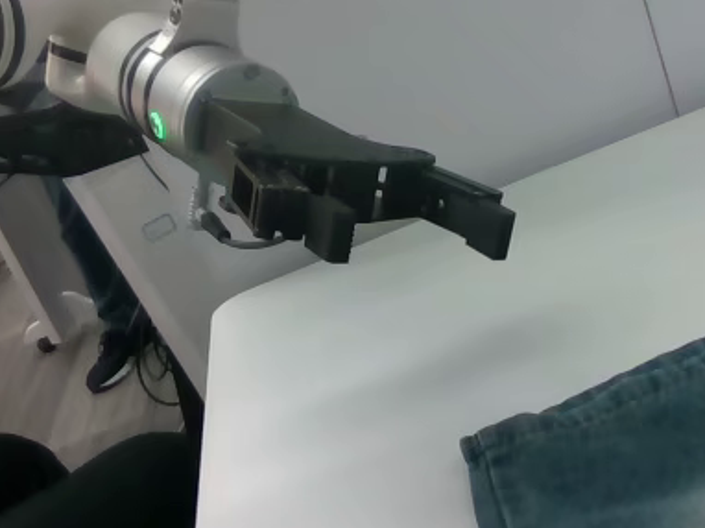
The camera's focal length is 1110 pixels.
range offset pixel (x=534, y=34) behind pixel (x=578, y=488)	36 centimeters
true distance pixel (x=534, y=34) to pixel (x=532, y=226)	17 centimeters
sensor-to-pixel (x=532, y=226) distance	78 centimeters
